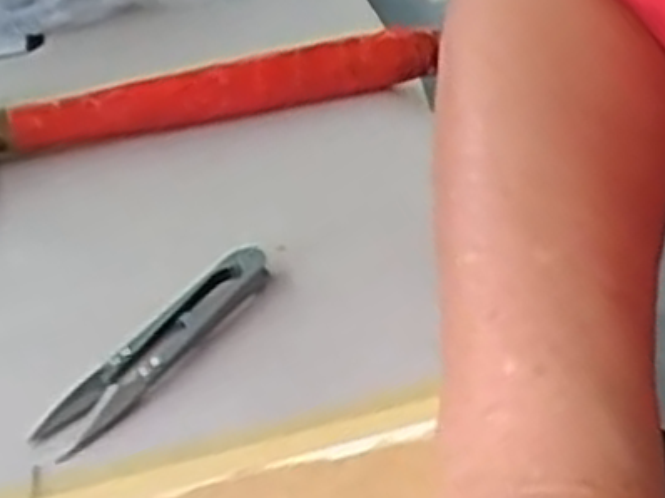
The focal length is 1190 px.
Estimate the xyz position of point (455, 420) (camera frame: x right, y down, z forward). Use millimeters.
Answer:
(30, 41, 291)

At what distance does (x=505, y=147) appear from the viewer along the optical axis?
1.074 ft

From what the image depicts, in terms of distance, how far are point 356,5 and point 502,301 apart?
0.496m

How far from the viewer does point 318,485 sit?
13.65 inches

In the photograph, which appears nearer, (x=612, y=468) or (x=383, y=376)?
(x=612, y=468)

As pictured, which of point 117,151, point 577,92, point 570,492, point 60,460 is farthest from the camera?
point 117,151

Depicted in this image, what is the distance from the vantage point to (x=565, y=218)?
30.9 centimetres

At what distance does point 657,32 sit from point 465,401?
5.17 inches

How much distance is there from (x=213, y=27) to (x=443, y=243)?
379 millimetres

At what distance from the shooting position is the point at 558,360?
280 millimetres

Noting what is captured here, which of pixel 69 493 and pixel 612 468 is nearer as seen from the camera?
pixel 612 468

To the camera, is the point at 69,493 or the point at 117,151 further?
the point at 117,151

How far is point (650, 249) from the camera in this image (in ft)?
1.075

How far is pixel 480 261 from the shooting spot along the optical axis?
1.029 ft

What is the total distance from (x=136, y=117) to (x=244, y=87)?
1.95 inches

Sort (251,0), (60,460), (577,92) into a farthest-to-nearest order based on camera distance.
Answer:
(251,0) > (60,460) > (577,92)

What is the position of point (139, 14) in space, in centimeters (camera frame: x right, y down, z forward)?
(-10.6, -12.9, 65.2)

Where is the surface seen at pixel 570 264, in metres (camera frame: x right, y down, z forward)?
(0.060, 0.004, 0.298)

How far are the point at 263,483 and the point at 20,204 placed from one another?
0.674ft

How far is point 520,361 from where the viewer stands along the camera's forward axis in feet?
0.934

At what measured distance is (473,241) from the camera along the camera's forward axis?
32.0cm

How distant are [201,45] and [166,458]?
0.373 m

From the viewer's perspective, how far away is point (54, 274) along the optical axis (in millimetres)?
467
